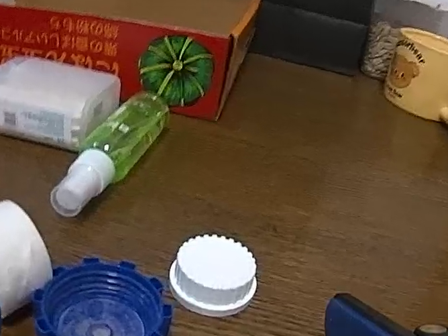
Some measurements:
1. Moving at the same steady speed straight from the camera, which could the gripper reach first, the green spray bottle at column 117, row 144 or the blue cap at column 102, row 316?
the blue cap
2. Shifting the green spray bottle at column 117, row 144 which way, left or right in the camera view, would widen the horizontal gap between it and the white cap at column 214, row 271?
left
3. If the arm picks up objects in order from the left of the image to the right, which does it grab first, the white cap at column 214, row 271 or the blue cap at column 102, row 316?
the blue cap
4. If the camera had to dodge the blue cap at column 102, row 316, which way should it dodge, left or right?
right
